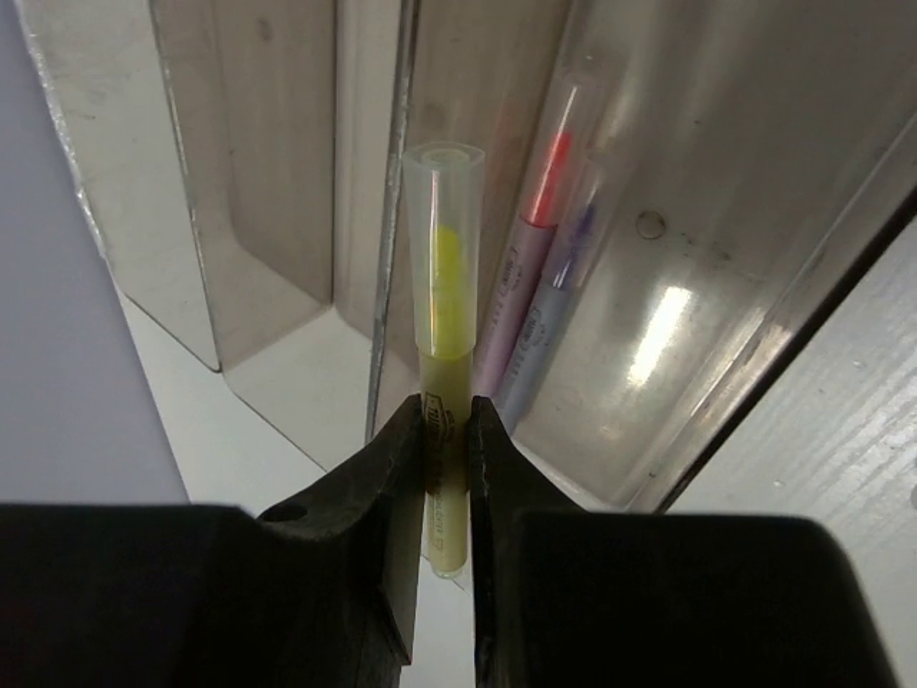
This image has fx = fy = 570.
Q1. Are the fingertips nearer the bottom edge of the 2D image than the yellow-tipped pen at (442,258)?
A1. yes

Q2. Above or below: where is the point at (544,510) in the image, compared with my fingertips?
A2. below

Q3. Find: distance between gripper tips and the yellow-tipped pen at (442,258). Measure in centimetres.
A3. 5.5

